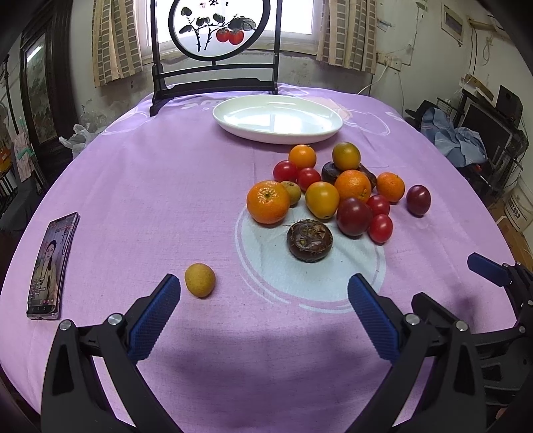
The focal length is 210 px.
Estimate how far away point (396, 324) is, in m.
0.061
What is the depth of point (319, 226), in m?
0.185
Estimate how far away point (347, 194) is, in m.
0.208
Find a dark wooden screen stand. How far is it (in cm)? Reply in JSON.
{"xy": [217, 83], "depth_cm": 47.7}
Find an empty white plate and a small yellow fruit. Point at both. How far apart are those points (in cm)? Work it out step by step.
Empty white plate: at (277, 118), depth ≈ 39.2 cm
Small yellow fruit: at (199, 279), depth ≈ 14.6 cm
Offset in the image plane ≈ 26.8 cm
Depth offset = 39.2 - 14.6 = 24.6 cm
Straight-line distance = √(offset in the image plane² + depth offset²) = √(26.8² + 24.6²) = 36.4 cm
